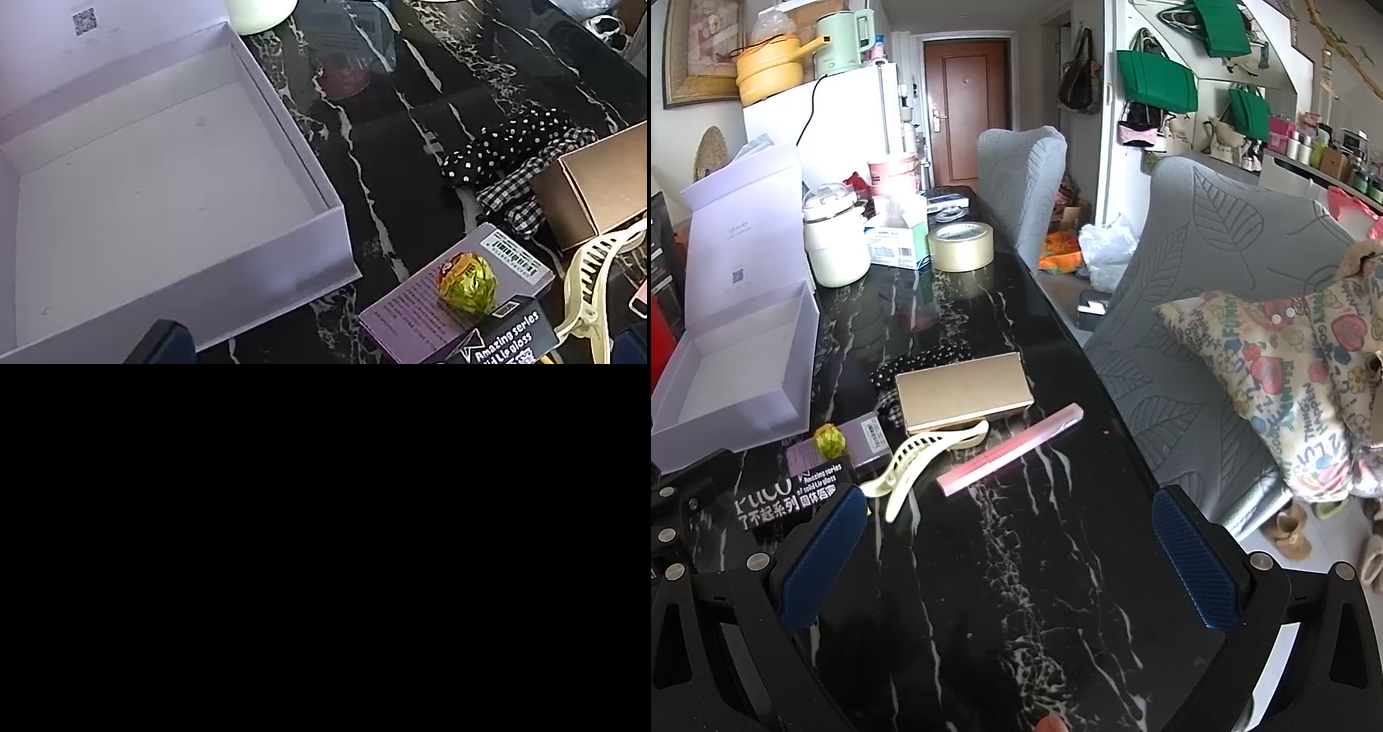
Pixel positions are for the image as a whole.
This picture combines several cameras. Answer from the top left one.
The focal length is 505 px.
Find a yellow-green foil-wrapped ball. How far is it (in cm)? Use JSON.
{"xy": [468, 283], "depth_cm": 21.9}
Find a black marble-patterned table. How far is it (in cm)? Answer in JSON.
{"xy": [483, 83], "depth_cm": 38.8}
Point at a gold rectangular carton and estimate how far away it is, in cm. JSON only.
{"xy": [623, 182], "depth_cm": 24.8}
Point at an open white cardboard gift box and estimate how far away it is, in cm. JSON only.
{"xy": [138, 198], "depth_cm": 31.3}
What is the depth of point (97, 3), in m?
0.329
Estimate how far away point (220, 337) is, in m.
0.243
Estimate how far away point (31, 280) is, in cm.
26.6
